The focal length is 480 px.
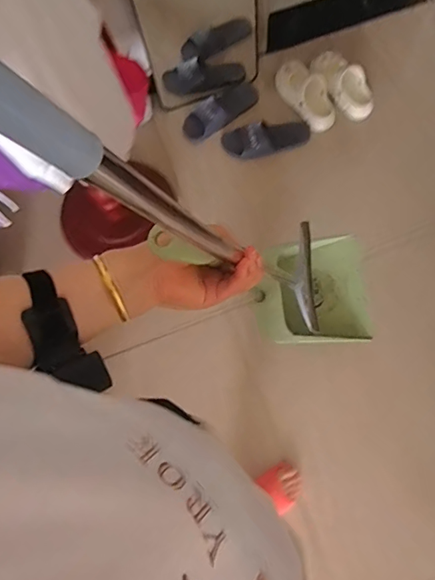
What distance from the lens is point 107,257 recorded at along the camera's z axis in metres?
0.431

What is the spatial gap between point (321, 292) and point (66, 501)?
38.37 inches

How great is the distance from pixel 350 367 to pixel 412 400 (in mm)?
198

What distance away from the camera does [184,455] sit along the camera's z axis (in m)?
0.262

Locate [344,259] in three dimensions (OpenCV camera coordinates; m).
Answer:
(0.301, -0.074, 1.135)

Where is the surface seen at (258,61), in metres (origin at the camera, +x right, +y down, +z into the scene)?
(0.131, -0.727, 1.486)

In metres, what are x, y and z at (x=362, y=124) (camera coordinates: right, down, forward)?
(0.440, -0.504, 1.421)

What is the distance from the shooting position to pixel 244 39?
148.1 centimetres

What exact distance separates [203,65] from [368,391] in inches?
44.39

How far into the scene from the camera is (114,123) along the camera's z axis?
659mm

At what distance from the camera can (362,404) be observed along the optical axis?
139.0 centimetres

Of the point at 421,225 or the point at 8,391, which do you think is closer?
the point at 8,391

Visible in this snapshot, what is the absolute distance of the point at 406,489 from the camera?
50.11 inches

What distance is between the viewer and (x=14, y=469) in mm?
199

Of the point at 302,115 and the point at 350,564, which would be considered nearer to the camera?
the point at 350,564

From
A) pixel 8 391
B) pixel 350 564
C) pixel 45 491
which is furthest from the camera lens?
pixel 350 564

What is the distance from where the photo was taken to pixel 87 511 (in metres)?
0.203

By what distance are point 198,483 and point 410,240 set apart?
130.5 centimetres

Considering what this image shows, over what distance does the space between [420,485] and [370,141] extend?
973mm

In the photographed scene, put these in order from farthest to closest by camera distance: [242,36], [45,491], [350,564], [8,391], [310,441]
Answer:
[242,36] → [310,441] → [350,564] → [8,391] → [45,491]

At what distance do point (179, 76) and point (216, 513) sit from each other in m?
1.492

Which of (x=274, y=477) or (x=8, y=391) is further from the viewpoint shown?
(x=274, y=477)

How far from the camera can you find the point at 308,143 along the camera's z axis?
4.734 feet
